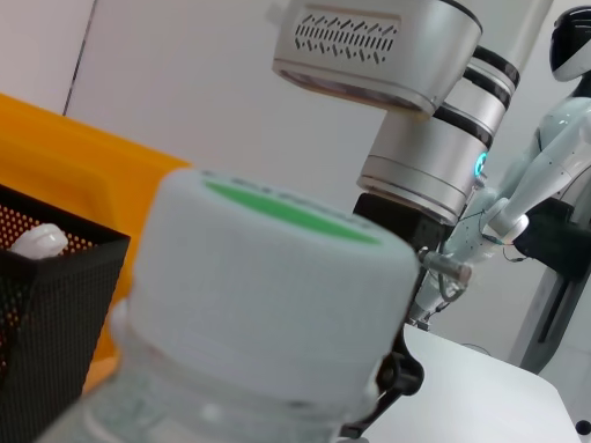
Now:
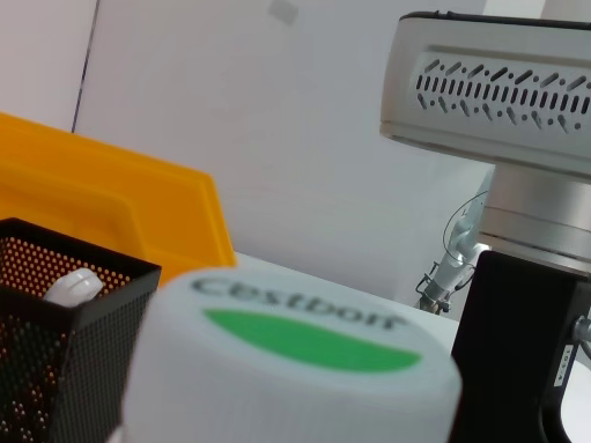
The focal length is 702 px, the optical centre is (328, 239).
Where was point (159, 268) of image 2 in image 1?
[128, 238]
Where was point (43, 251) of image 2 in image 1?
[16, 215]
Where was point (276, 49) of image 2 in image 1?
[269, 54]
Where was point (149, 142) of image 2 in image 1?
[138, 137]
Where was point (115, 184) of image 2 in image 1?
[96, 166]
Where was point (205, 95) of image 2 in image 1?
[196, 94]
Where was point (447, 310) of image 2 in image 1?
[426, 330]
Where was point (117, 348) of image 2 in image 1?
[80, 310]
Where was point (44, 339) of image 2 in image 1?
[7, 289]
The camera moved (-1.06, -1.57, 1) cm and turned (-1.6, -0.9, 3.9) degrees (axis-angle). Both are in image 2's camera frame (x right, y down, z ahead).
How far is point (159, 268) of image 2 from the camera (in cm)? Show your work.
In image 1: (128, 238)
Lens distortion: small
Without the rotation = (128, 238) rotated by (1.6, 0.9, -3.9) degrees = (140, 232)
Shift in y = 232 - 268 = -36 px
Pixels from centre = 232 - 239 = -7 px
Depth = (focal length * move down - pixels from centre * move ahead) / shift = (702 * (-1.57) - (-7) * 1) / (-36) = (-1102.14 - (-7)) / (-36) = -1095.14 / (-36) = 30.4 cm
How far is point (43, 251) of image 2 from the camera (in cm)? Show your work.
In image 1: (16, 215)
Lens distortion: small
Without the rotation = (16, 215) rotated by (1.6, 0.9, -3.9) degrees = (27, 216)
Shift in y = 216 - 251 = -35 px
Pixels from centre = 216 - 239 = -23 px
Depth = (focal length * move down - pixels from centre * move ahead) / shift = (702 * (-1.57) - (-23) * 1) / (-35) = (-1102.14 - (-23)) / (-35) = -1079.14 / (-35) = 30.8 cm
